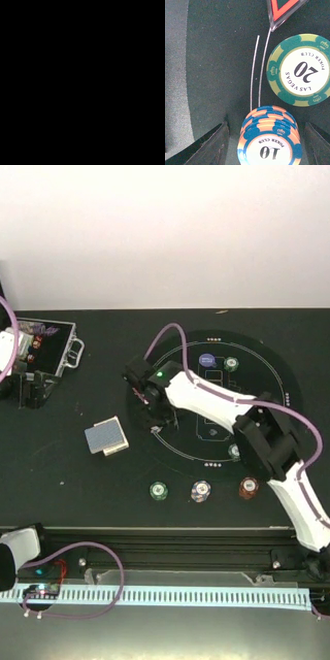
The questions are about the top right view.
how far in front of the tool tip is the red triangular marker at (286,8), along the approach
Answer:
0.7 cm
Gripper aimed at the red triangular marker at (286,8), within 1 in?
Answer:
no
